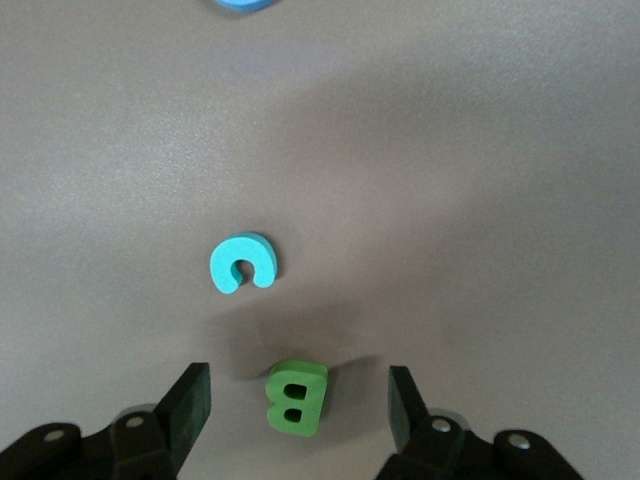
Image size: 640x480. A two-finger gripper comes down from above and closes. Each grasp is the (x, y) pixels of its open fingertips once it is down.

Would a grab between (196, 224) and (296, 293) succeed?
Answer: Yes

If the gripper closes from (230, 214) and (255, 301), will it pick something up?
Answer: Yes

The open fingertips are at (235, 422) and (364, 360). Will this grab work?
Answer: Yes

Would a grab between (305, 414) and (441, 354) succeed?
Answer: No

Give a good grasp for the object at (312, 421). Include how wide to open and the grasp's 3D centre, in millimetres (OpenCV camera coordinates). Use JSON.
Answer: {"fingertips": [[242, 390], [349, 399]], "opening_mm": 47, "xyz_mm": [-12, 65, 167]}

